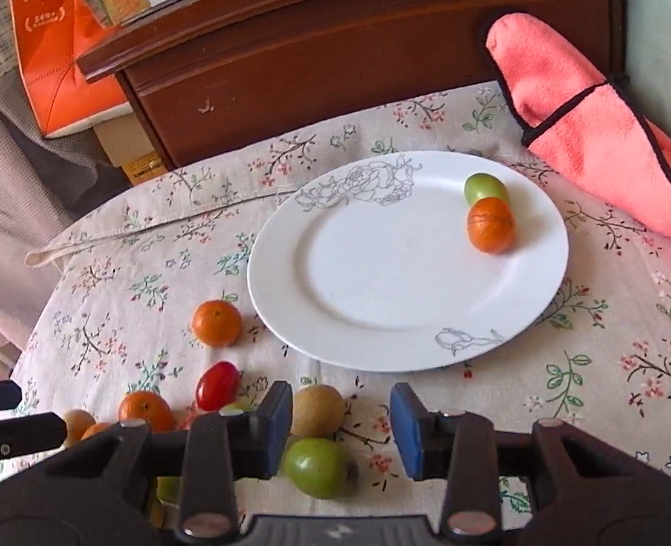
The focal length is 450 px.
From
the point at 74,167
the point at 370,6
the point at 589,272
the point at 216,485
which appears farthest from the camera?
the point at 74,167

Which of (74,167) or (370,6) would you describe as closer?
(370,6)

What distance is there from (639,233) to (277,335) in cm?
24.3

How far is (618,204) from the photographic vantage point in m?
0.267

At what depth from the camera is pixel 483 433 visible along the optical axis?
0.085 metres

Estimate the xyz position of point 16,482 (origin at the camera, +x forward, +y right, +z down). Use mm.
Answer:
(55, -53, 34)

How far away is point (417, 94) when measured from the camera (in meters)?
0.362

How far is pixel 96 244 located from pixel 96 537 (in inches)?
16.81

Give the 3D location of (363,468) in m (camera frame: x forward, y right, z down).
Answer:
(0.194, 0.013, 0.090)

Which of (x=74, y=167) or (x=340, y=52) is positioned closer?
(x=340, y=52)

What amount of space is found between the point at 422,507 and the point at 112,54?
0.395 metres

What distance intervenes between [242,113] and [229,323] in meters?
0.207

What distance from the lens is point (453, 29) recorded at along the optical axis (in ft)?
1.041

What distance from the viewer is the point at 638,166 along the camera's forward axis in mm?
249

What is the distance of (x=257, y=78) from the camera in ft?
1.163

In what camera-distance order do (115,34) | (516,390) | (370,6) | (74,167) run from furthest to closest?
1. (74,167)
2. (115,34)
3. (370,6)
4. (516,390)

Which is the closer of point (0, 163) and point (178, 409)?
point (178, 409)

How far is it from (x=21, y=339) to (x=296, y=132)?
21.81 inches

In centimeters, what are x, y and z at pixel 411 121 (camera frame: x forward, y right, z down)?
(34.4, 6.1, -12.1)

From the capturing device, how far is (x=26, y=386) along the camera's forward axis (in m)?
0.304

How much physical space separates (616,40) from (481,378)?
0.330 metres

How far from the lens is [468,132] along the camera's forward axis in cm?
34.3

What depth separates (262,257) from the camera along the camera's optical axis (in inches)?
11.83
